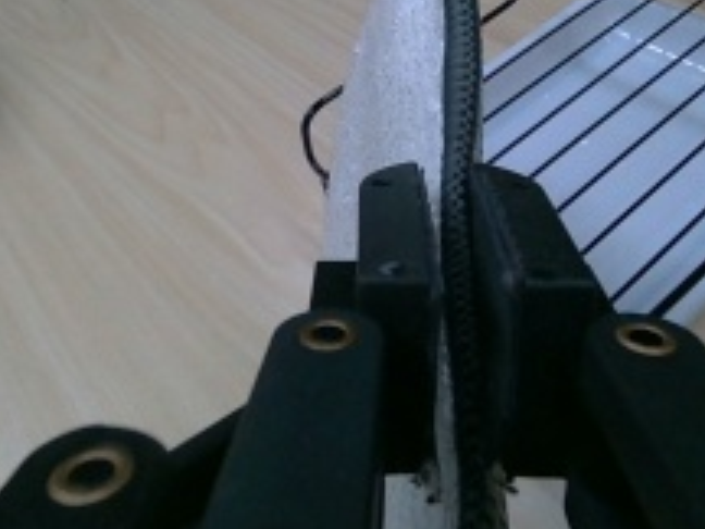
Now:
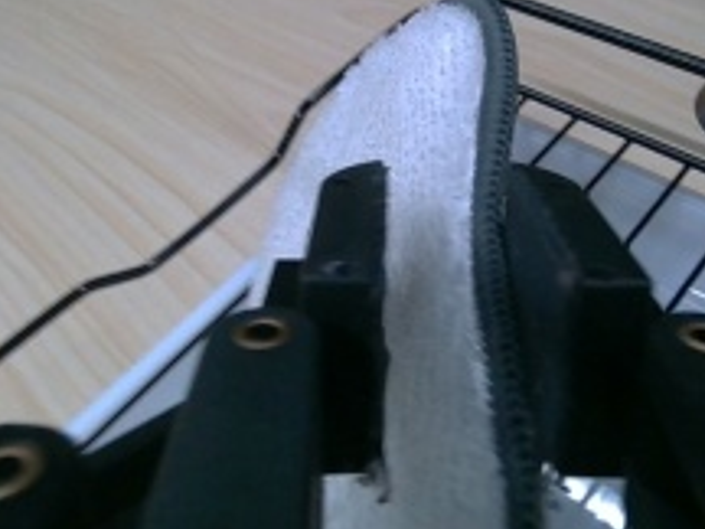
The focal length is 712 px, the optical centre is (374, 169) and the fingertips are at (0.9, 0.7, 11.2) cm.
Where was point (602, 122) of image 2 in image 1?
out of view
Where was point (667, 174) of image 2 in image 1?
out of view
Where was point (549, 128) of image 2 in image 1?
[685, 4]
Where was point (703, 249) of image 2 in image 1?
out of view
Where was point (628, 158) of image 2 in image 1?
out of view
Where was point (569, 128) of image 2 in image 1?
[698, 4]
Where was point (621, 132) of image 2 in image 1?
out of view
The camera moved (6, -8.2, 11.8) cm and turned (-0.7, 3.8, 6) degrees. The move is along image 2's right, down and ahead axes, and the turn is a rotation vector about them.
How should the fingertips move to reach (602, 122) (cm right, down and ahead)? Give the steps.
Same point in image 1: out of view, so can't triangulate
Estimated depth ≈ 21.3 cm
Right of the camera = (x − centre x) × depth / focal length = (602 − 374) × 21.3 / 712 = 6.8 cm
Down from the camera = (y − centre y) × depth / focal length = (122 − 169) × 21.3 / 712 = -1.4 cm
From the fingertips = (right, down, depth) − fingertips = (6.8, -1.4, 21.3) − (0.9, 0.7, 11.2) = (5.9, -2.1, 10.1) cm
If I closed now, would that point be between the fingertips? no
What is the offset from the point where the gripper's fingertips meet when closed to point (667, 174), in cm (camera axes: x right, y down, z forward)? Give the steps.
Same point in image 1: out of view, so can't triangulate
Estimated depth ≈ 21.1 cm
Right of the camera = (x − centre x) × depth / focal length = (667 − 374) × 21.1 / 712 = 8.7 cm
Down from the camera = (y − centre y) × depth / focal length = (174 − 169) × 21.1 / 712 = 0.1 cm
From the fingertips = (right, down, depth) − fingertips = (8.7, 0.1, 21.1) − (0.9, 0.7, 11.2) = (7.8, -0.6, 9.9) cm
If I closed now, would that point be between the fingertips? no
